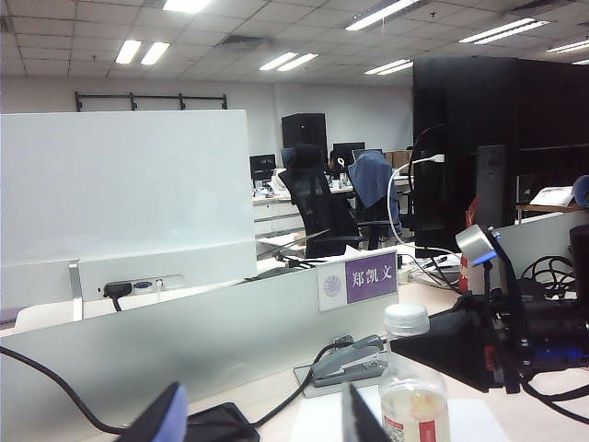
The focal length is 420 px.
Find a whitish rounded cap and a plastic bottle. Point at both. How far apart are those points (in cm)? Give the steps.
Whitish rounded cap: pixel (406, 319), depth ≈ 39.0 cm
Plastic bottle: pixel (411, 389), depth ≈ 38.8 cm
Offset in the image plane ≈ 6.3 cm
Depth offset = 39.0 - 38.8 = 0.2 cm
Distance = √(offset in the image plane² + depth offset²) = √(6.3² + 0.2²) = 6.3 cm
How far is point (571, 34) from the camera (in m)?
5.79
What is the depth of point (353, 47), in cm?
580.3
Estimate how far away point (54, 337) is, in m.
0.54
